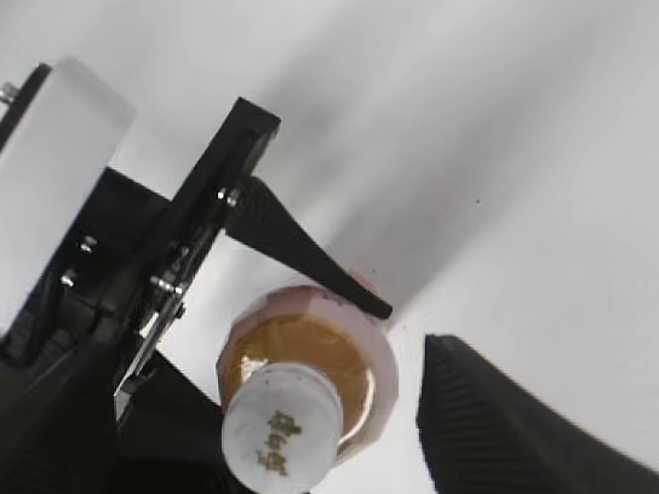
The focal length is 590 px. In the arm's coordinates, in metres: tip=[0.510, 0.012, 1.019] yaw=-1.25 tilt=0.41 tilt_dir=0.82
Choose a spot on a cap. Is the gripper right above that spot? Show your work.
Cap: pixel (282, 429)
Where the gripper would land: (310, 321)
Offset right in the picture ≈ -0.002 m
Offset up in the picture ≈ -0.018 m
Picture right, in the arm's axes = (cos(yaw), sin(yaw)) = (cos(-1.25), sin(-1.25)) = (0.315, -0.949)
Picture up, in the arm's axes = (-sin(yaw), cos(yaw)) = (0.949, 0.315)
Move = offset right · picture right + offset up · picture up = -0.002 · (0.315, -0.949) + (-0.018) · (0.949, 0.315) = (-0.018, -0.004) m
Target = tip + move = (0.510, 0.012) + (-0.018, -0.004) = (0.492, 0.008) m
Distance to move = √((-0.018)² + (-0.004)²) = 0.018 m
Lined up (within 0.02 m)? 0.018 < 0.02, so yes
